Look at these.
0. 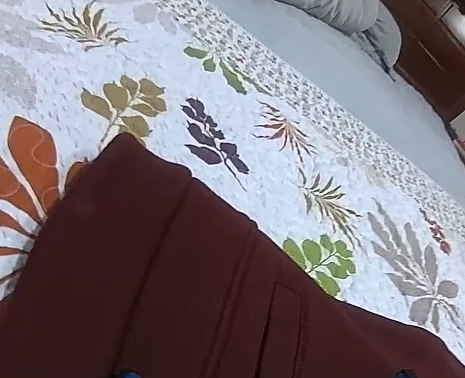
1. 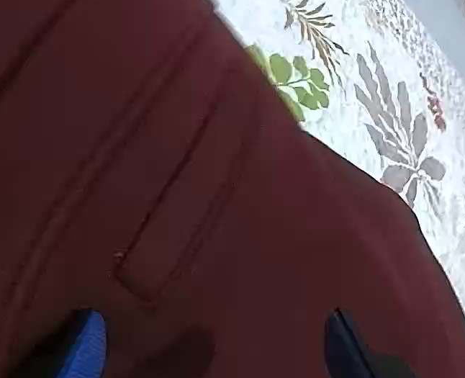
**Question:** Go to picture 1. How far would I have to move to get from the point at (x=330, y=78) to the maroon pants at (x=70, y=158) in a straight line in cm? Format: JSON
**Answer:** {"value_cm": 25.9}

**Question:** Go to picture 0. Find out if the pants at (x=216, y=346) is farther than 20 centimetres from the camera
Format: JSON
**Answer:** {"value": false}

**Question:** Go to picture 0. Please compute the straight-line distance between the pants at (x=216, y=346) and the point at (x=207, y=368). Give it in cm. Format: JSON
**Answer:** {"value_cm": 1.1}

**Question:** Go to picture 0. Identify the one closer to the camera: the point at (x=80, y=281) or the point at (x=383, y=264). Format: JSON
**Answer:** {"value": "point at (x=80, y=281)"}

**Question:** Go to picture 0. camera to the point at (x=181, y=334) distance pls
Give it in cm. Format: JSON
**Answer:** {"value_cm": 13.9}

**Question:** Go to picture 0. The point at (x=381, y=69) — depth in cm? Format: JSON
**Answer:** {"value_cm": 135.3}

